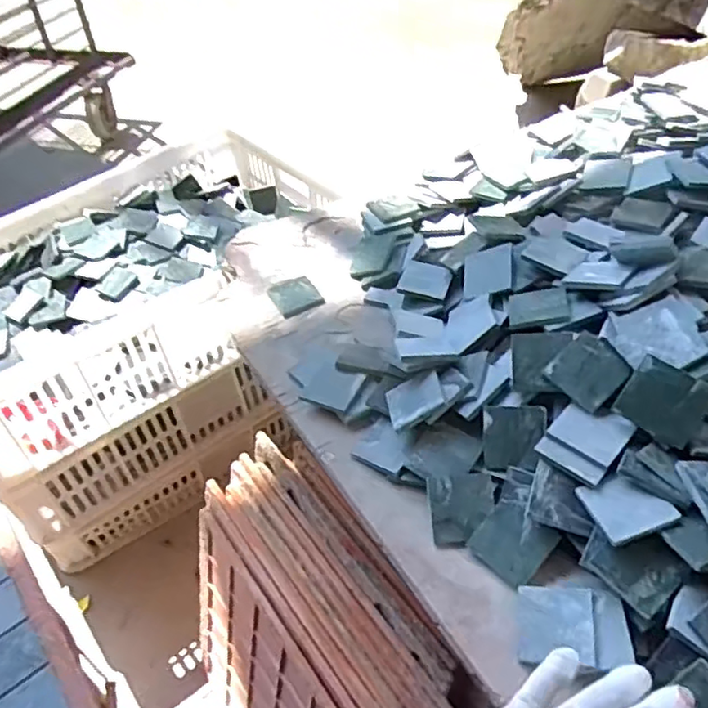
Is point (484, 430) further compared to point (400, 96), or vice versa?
point (400, 96)

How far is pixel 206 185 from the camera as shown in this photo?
1064 millimetres

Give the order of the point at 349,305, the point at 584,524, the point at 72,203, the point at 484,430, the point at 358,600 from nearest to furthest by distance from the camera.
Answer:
the point at 584,524, the point at 484,430, the point at 358,600, the point at 349,305, the point at 72,203

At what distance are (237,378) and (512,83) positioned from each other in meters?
1.608

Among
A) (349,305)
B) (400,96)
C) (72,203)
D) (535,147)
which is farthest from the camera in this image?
(400,96)

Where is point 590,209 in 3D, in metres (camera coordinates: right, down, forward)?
(0.247, -0.150, 0.672)

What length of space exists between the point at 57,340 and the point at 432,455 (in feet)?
1.690

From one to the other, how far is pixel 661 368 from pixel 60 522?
734 mm

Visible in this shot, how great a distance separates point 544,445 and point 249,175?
0.765m

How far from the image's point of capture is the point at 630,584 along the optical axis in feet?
1.391

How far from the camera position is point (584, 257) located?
1.925 ft

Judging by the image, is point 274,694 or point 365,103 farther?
point 365,103

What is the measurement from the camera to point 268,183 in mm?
1055

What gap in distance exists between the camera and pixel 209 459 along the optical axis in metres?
0.990

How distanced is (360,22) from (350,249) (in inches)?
72.02

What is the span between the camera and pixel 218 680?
852mm

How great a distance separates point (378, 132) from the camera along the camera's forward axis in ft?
6.201

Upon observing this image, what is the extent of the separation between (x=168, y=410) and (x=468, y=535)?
0.512 m

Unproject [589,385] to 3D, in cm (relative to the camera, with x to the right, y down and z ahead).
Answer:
(18.0, 2.4, 49.3)

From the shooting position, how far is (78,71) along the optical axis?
148.3cm

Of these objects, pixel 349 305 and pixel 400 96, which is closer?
pixel 349 305

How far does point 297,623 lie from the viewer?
1.999 feet

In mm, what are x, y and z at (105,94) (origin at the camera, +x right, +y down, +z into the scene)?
(-618, -645, 1601)
